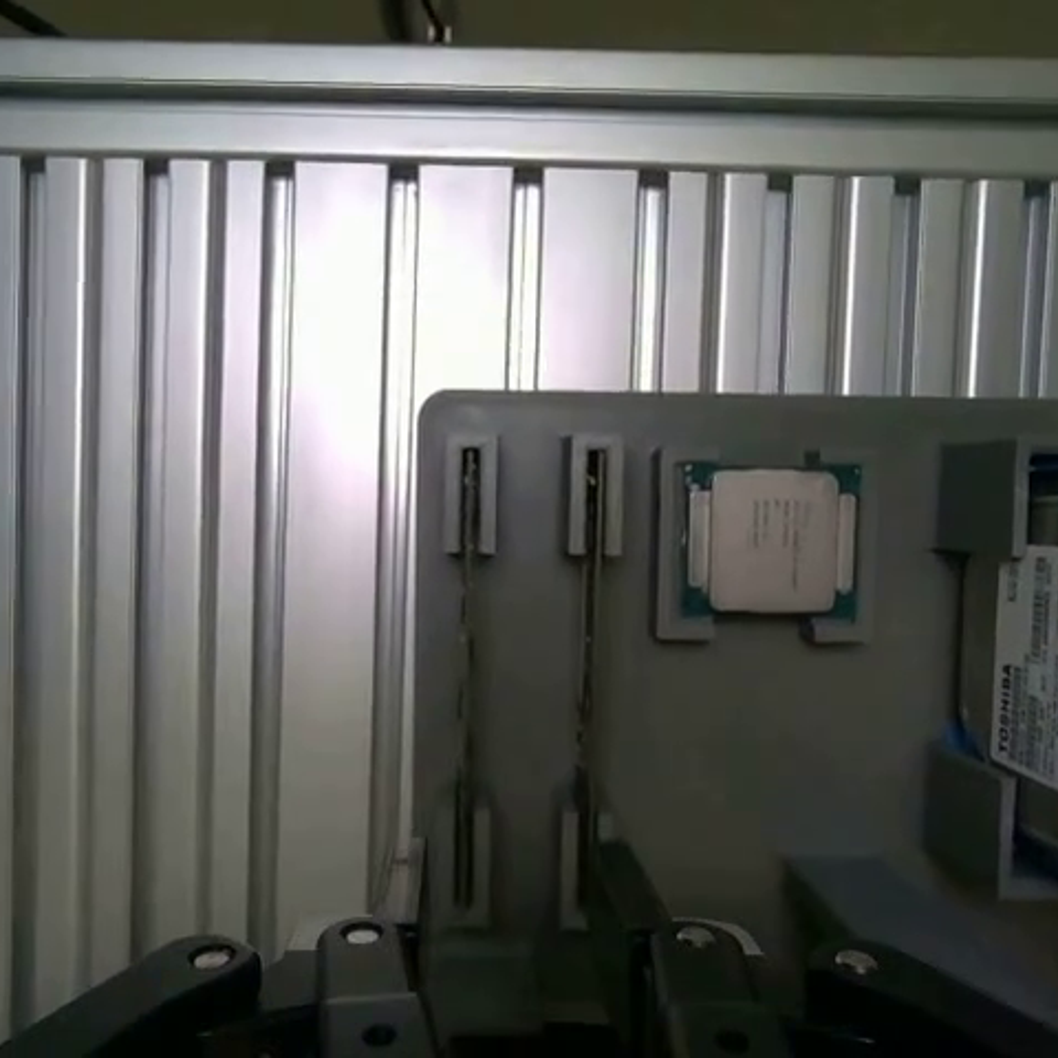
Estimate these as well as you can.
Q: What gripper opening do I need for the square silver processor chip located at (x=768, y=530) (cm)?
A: Best guess: 4.8cm.
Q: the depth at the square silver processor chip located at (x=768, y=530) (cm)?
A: Close to 25.6cm.
